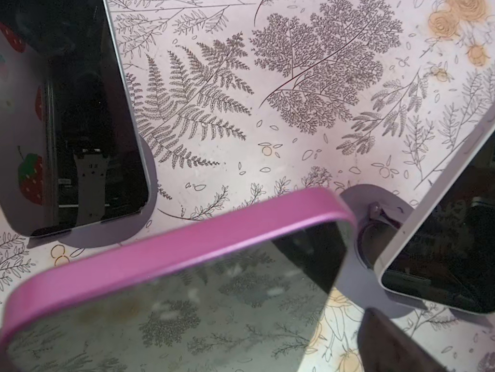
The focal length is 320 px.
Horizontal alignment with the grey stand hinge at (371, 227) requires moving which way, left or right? Right.
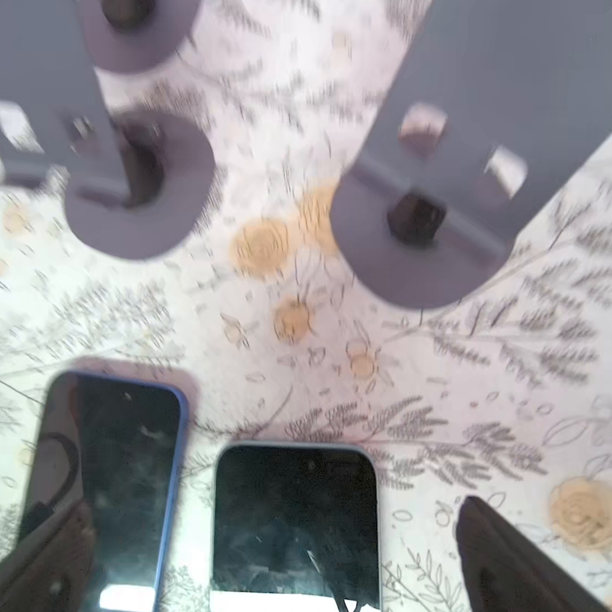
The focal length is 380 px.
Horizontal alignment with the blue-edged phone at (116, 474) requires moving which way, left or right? Left.
